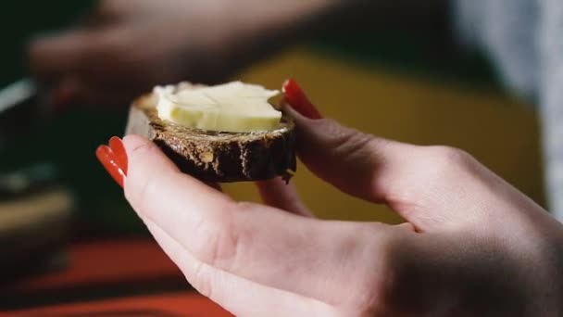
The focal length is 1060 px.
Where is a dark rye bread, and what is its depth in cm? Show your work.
Pixel: (217, 147)
Endpoints: (128, 127), (294, 164)
Size in pixels = √((294 − 128)² + (164 − 127)²) = 170 px
Physical size ≈ 5.0 cm
Distance = focal length × physical size ÷ size in pixels = 1060 × 5.0 ÷ 170 = 31.2 cm
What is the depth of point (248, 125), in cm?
31.4
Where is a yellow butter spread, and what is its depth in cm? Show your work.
Pixel: (219, 107)
Endpoints: (156, 104), (281, 112)
Size in pixels = √((281 − 156)² + (112 − 104)²) = 125 px
Physical size ≈ 3.7 cm
Distance = focal length × physical size ÷ size in pixels = 1060 × 3.7 ÷ 125 = 31.4 cm
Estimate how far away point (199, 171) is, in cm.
31.1
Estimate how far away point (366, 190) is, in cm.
32.2
